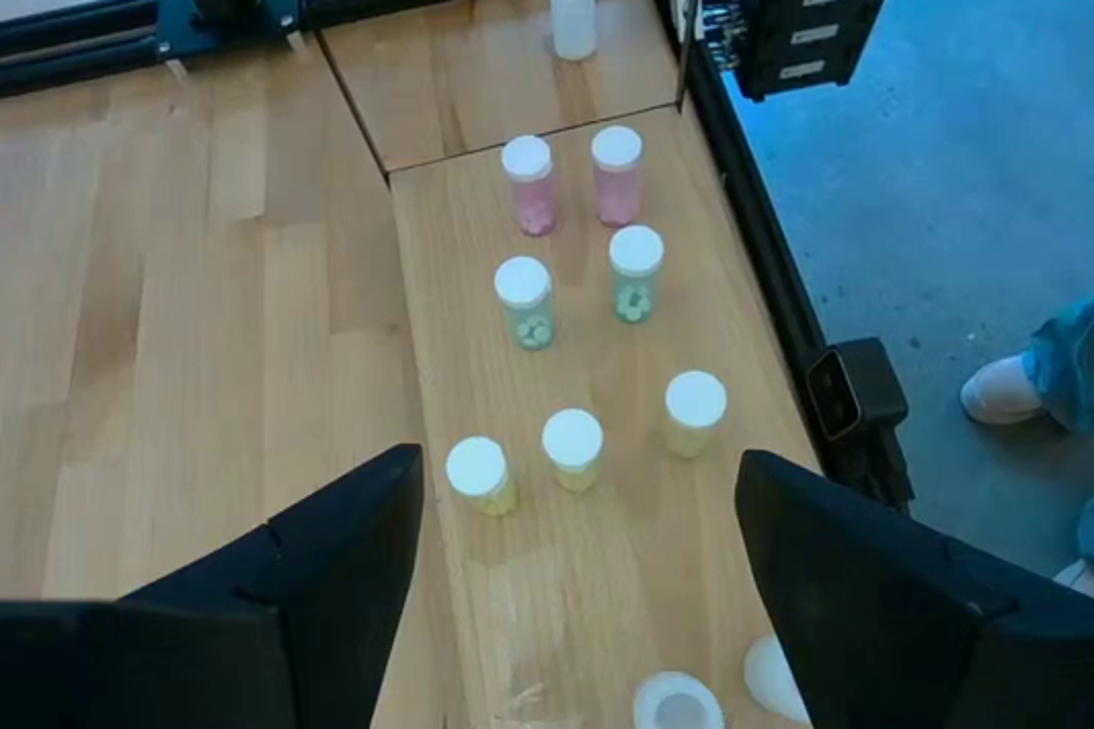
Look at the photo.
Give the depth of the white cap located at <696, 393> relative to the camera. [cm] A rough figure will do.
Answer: 30 centimetres
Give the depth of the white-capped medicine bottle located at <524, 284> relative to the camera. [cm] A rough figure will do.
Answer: 33 centimetres
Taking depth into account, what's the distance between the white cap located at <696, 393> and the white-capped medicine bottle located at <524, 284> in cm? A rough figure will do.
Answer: 10 centimetres
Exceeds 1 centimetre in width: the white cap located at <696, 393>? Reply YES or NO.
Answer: YES
